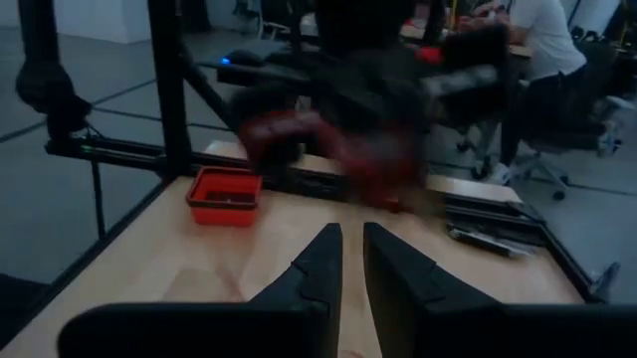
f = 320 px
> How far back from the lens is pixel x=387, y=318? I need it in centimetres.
Estimated at 7.8 centimetres.
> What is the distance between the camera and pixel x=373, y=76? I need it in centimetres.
I'd say 19.0 centimetres.
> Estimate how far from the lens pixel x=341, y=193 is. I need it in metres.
Pixel x=341, y=193 sits about 0.649 metres away.
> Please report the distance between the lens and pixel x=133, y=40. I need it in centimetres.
Roughly 459.3 centimetres.
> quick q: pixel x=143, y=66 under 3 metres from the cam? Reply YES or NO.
NO.
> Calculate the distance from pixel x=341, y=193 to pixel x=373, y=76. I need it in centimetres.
Around 46.8 centimetres, point to point.
